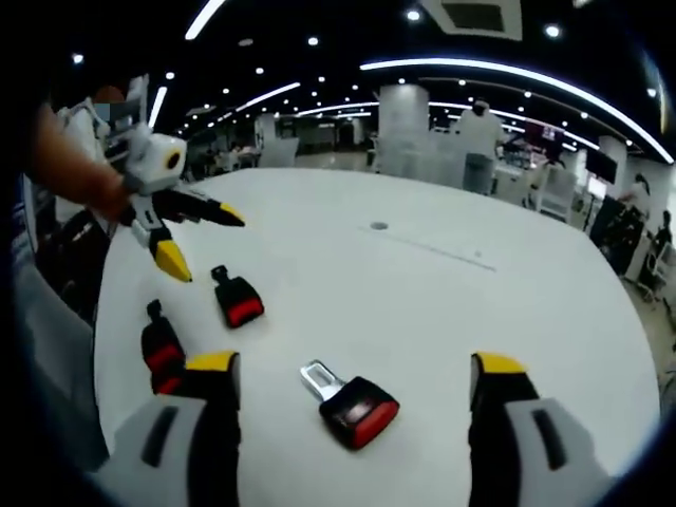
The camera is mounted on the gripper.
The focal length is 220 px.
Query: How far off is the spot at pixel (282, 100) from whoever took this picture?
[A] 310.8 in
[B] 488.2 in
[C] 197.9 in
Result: C
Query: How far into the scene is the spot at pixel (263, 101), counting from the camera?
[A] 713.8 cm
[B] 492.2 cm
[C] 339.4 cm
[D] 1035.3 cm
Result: B
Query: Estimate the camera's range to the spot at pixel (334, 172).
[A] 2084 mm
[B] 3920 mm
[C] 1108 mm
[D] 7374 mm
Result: C
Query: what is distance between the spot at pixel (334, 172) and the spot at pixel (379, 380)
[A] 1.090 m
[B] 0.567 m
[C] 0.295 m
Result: A
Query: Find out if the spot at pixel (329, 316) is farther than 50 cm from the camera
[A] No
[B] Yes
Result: A
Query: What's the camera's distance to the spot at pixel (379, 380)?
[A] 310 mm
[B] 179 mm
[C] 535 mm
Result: B
